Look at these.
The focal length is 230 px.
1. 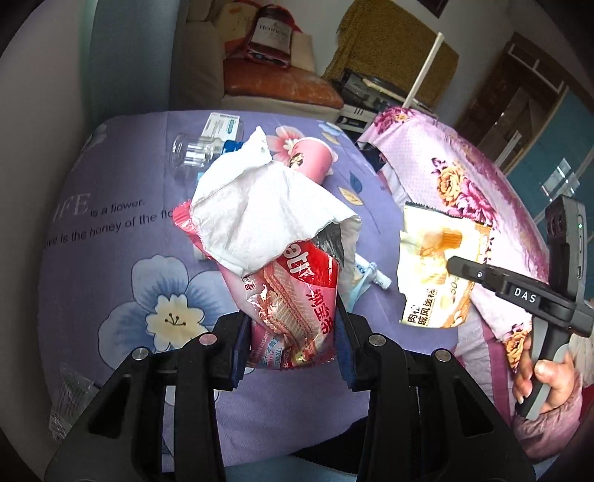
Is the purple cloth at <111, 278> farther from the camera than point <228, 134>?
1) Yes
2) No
2) No
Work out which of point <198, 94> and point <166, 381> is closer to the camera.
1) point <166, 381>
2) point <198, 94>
1) point <166, 381>
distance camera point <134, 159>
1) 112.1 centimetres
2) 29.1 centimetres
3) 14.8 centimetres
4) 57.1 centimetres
2) 29.1 centimetres
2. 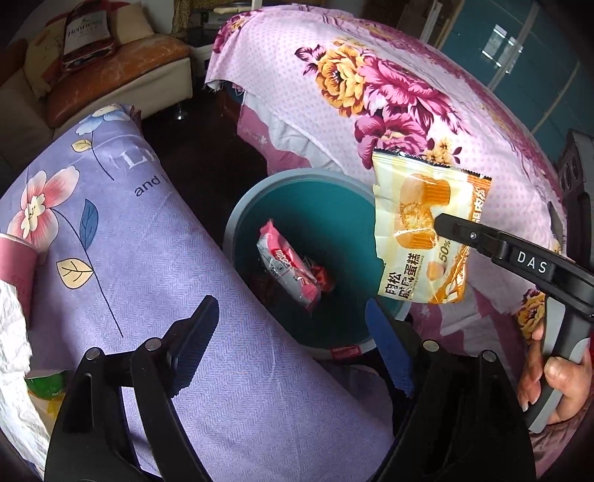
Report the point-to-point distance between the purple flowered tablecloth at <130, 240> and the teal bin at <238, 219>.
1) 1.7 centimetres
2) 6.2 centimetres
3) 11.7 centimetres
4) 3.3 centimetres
3) 11.7 centimetres
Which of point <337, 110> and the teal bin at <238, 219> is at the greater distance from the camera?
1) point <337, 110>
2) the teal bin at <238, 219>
1) point <337, 110>
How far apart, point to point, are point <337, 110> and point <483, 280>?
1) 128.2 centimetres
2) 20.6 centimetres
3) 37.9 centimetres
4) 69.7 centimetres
3) 37.9 centimetres
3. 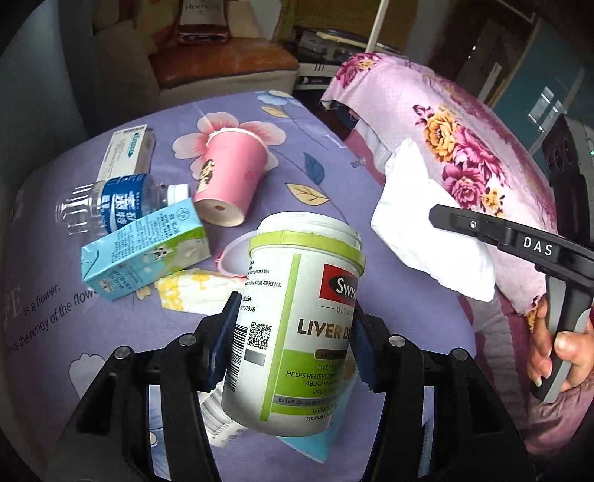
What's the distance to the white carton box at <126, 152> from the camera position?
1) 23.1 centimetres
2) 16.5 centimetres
1) 23.1 centimetres
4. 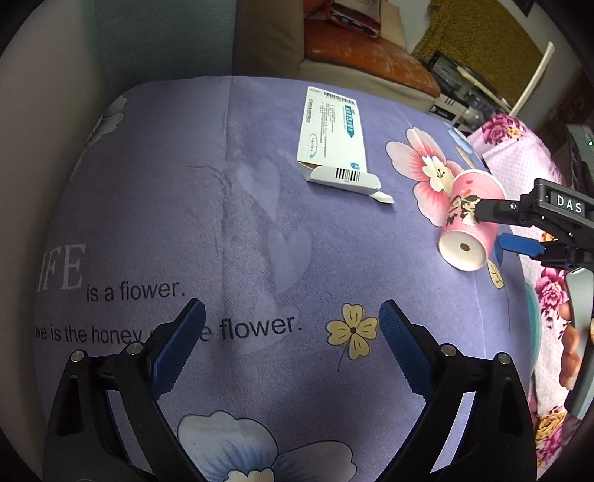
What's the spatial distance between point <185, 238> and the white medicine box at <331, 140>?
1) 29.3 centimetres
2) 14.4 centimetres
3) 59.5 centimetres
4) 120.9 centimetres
2) 14.4 centimetres
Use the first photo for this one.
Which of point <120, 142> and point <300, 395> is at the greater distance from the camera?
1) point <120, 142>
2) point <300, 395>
1) point <120, 142>
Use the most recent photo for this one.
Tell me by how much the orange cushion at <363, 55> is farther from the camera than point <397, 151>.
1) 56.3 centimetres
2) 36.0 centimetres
2) 36.0 centimetres
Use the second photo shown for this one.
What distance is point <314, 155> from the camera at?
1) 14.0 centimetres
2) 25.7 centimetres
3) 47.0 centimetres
3) 47.0 centimetres
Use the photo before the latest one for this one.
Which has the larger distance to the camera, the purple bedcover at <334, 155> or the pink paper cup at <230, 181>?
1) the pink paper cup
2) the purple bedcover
2) the purple bedcover
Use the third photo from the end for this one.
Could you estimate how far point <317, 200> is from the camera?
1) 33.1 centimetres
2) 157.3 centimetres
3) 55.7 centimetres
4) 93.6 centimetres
1) 33.1 centimetres
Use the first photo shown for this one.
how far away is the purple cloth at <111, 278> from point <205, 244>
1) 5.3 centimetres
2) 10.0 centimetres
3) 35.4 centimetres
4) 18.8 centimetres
4) 18.8 centimetres
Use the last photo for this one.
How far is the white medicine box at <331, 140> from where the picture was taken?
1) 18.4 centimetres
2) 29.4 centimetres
1) 18.4 centimetres
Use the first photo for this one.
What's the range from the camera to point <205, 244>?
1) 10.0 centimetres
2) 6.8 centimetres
1) 10.0 centimetres
